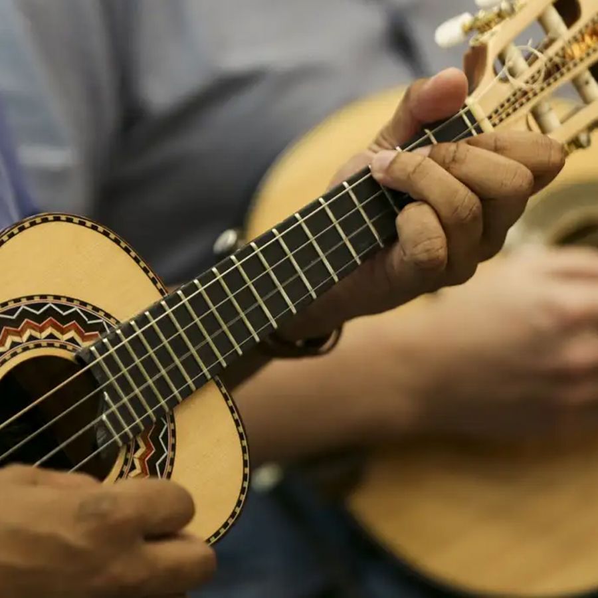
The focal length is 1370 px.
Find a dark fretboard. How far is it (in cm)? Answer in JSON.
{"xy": [245, 296], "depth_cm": 63.0}
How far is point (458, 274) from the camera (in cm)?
67.5
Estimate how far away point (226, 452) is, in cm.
63.5
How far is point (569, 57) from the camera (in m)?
0.66
